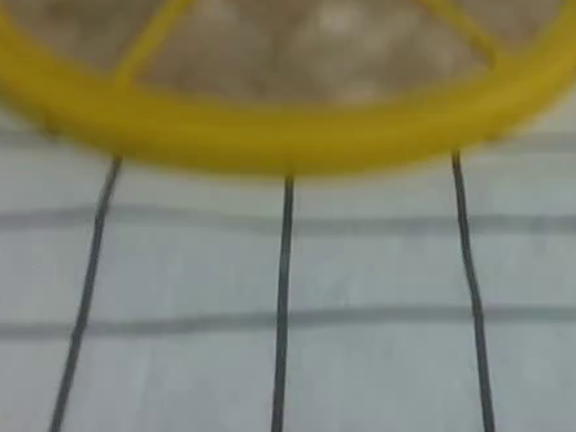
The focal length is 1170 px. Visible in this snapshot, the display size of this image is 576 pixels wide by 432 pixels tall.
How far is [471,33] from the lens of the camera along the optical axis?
1.158 feet

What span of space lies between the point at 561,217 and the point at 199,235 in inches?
3.84

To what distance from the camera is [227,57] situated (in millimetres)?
338

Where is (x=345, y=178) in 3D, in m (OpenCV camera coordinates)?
(0.016, -0.011, 0.329)

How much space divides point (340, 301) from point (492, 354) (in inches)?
1.58

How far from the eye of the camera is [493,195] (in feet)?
1.057

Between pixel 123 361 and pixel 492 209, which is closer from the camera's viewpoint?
pixel 123 361

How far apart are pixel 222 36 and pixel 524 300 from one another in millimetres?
119

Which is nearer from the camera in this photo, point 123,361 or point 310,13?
point 123,361

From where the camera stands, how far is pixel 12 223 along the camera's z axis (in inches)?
12.45

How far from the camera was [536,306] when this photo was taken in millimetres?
289

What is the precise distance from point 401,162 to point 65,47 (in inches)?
3.99

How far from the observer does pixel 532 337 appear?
0.281 meters

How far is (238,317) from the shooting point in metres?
0.288

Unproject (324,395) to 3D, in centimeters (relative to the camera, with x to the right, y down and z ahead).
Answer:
(0.8, 4.1, 26.9)

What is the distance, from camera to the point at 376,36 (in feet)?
1.135

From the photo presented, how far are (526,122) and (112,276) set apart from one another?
13.1 centimetres

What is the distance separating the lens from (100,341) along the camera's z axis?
0.283m

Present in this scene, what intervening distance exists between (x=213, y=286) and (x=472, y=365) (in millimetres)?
68

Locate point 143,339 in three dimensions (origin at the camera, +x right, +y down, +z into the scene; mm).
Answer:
(-33, 29, 283)
